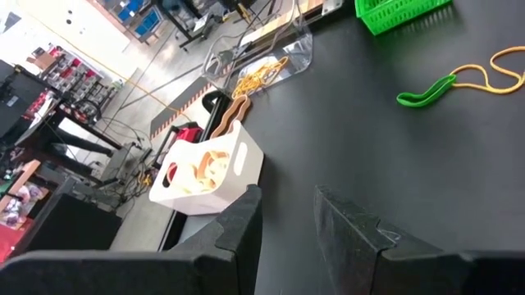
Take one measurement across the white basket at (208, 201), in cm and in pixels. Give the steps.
Physical size ~ 19.7 cm
Edges: (163, 204), (249, 136)
Size in pixels = sqrt((249 - 163)**2 + (204 - 136)**2) = 110 px
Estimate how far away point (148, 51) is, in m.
5.791
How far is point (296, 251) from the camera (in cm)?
34.4
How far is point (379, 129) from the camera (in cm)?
37.3
